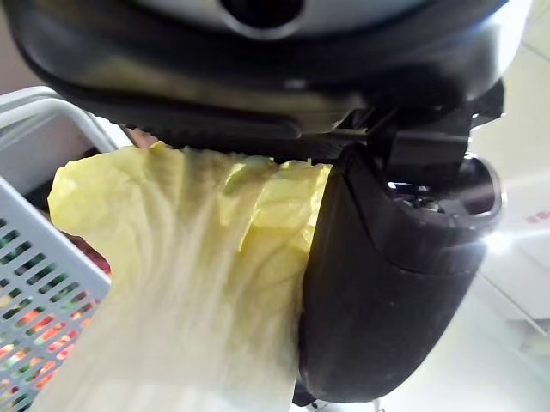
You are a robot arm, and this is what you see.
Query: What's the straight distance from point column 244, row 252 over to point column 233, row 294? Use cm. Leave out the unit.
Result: 1.3
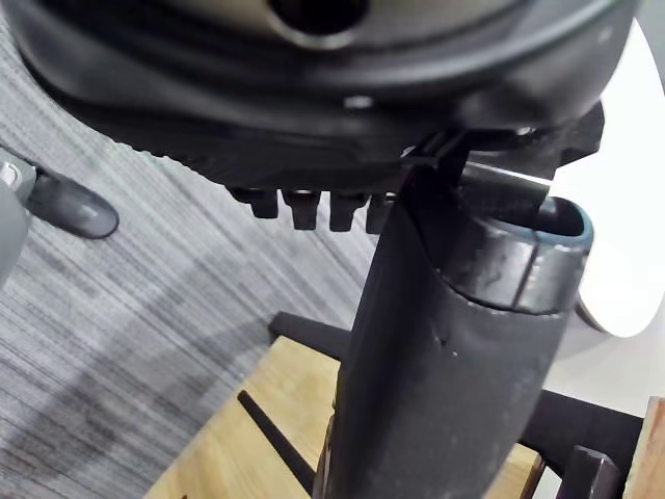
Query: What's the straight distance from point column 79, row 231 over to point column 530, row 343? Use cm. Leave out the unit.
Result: 64.1
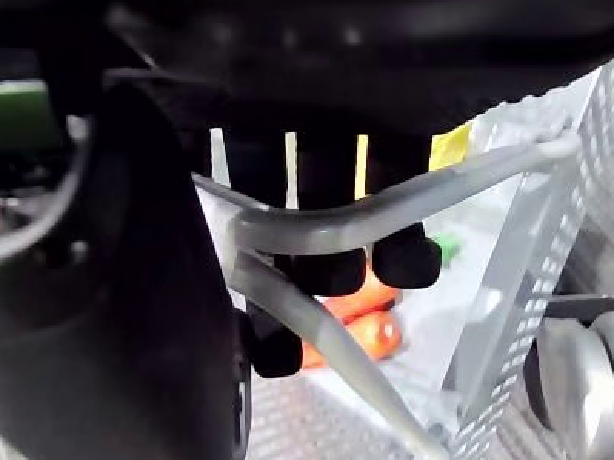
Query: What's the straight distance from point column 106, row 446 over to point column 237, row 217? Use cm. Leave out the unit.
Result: 4.7
